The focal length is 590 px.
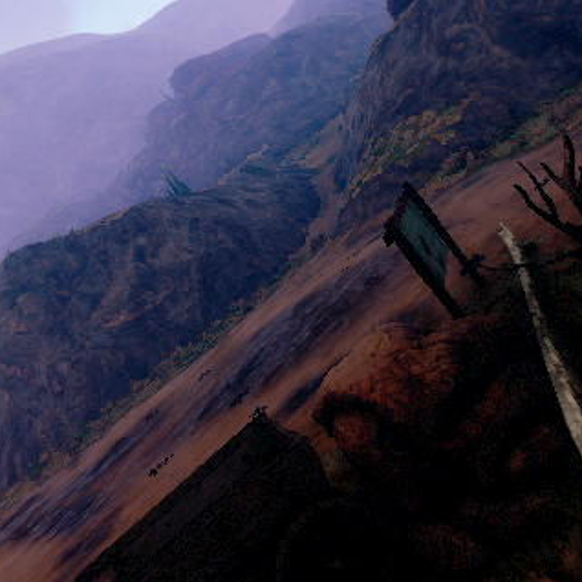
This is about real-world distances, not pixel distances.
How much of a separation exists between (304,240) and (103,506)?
2341 centimetres

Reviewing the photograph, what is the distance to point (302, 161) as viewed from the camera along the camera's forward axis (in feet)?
171

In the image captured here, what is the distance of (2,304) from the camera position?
41.3 metres

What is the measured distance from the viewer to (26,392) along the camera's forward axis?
113ft

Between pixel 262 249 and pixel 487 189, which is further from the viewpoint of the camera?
pixel 262 249

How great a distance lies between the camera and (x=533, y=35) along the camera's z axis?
84.6ft

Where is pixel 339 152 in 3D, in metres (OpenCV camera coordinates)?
(3.63, -11.03, 45.87)

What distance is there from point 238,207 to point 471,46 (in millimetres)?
19031

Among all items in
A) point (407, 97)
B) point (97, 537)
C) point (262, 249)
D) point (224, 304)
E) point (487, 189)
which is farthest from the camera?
point (262, 249)

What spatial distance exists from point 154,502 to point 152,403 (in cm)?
1268

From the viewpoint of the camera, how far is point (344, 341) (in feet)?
45.6

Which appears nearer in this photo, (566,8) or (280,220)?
(566,8)

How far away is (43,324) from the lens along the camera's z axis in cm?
3699

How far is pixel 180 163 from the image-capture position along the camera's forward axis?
69.5m

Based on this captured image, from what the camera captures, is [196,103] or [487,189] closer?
[487,189]

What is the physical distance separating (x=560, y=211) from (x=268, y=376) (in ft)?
26.7

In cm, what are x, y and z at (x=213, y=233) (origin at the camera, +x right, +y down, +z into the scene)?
(-523, -388, 3783)

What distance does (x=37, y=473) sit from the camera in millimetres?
29604

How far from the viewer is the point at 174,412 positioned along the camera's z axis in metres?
20.2

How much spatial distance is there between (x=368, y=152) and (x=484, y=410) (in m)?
26.6

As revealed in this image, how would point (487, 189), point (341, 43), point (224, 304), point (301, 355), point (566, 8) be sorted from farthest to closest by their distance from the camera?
point (341, 43) → point (224, 304) → point (566, 8) → point (487, 189) → point (301, 355)

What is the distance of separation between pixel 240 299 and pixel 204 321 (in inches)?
101

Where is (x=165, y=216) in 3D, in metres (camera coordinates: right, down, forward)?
(-8.64, -5.12, 38.88)
